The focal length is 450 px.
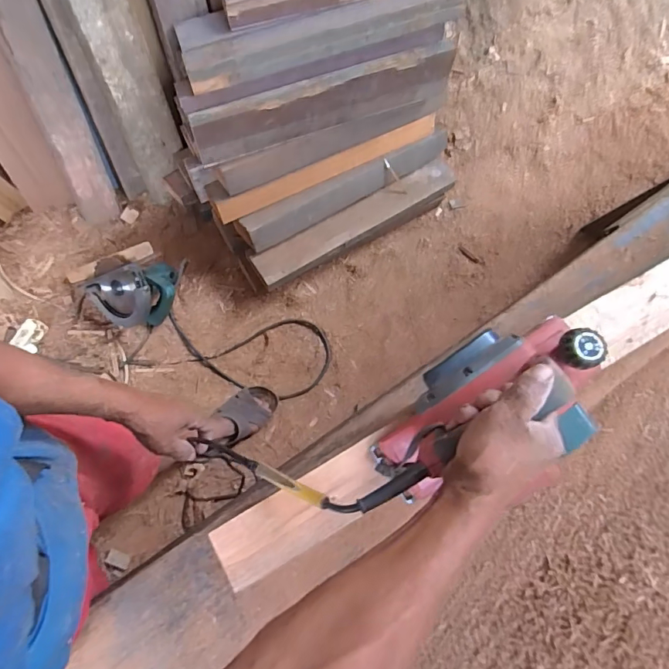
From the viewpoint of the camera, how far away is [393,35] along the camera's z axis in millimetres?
1048

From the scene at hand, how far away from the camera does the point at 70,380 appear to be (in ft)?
1.586

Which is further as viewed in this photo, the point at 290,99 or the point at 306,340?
the point at 306,340

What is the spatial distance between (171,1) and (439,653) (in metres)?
1.461

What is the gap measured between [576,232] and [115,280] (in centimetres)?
133.3

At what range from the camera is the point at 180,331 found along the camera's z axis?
1.276m

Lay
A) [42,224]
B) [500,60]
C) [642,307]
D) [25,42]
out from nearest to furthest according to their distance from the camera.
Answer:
[642,307] → [25,42] → [42,224] → [500,60]

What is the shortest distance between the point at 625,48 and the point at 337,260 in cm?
136.3

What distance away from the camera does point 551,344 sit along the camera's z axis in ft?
1.761

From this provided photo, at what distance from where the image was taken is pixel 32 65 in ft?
3.209

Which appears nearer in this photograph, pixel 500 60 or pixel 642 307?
pixel 642 307

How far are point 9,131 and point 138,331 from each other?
25.88 inches

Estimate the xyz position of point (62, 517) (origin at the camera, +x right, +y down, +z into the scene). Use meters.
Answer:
(-0.310, 0.207, 0.499)

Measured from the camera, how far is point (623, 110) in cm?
160.6

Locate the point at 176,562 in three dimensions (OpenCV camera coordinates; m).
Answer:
(-0.213, 0.301, 0.603)

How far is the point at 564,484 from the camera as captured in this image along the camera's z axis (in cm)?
81.3

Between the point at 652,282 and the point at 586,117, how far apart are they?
126.8 cm

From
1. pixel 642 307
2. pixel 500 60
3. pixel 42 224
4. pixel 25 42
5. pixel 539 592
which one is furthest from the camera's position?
pixel 500 60

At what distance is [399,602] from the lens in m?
0.313

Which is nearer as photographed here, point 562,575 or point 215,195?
point 562,575

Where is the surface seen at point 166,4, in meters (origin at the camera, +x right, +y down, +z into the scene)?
(-0.428, -0.835, 1.064)

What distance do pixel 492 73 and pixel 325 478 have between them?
5.465ft

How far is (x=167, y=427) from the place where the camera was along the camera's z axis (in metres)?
0.560
